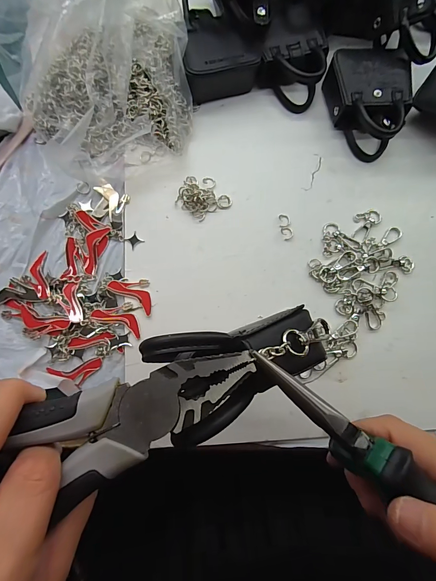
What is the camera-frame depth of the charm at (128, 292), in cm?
28.6
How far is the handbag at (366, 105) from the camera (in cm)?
30.8
